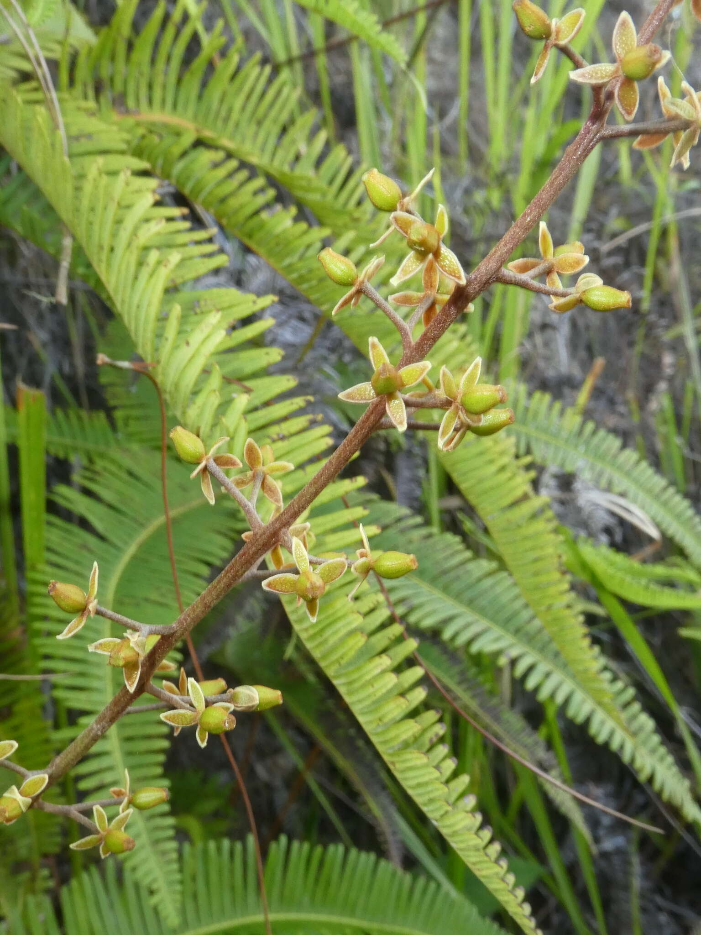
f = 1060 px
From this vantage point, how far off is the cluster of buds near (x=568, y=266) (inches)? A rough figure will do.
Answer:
8 in
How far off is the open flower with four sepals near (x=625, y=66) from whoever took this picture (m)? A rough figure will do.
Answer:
0.20 m
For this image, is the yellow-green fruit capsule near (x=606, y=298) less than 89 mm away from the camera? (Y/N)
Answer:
N
